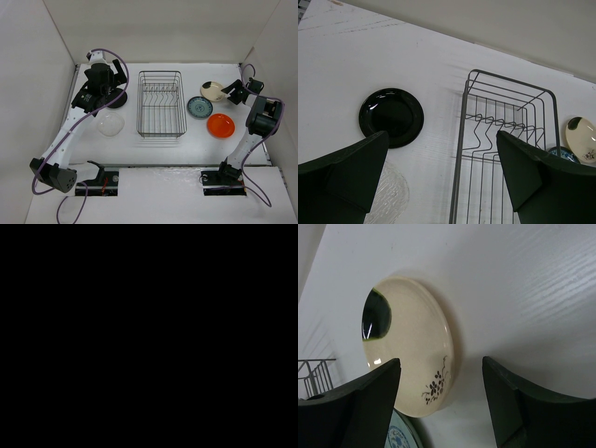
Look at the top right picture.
- how far do I still have to push forward to be even with the black plate located at (391, 116)
Round it.
- about 20 centimetres
- I need to line up with the black plate located at (391, 116). How far sideways? Round it.
- left: 13 centimetres
